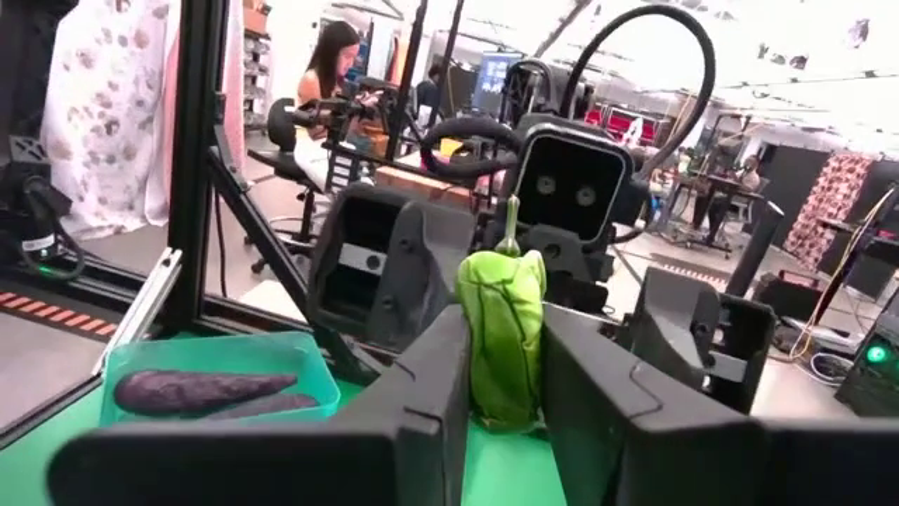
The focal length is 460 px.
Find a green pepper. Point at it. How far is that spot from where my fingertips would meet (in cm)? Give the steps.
Where the fingertips would meet: at (494, 331), depth ≈ 10.9 cm
Green pepper: at (502, 331), depth ≈ 9.4 cm
Ahead = object depth − fingertip depth = 9.4 − 10.9 = -1.5 cm
Right of the fingertips ≈ 0.0 cm
Down from the fingertips ≈ -0.3 cm
Total distance = √(ahead² + right² + down²) = √((-1.5)² + 0.0² + (-0.3)²) = 1.5 cm
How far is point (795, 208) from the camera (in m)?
4.403
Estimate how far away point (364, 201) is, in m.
0.190
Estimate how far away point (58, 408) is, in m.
0.431
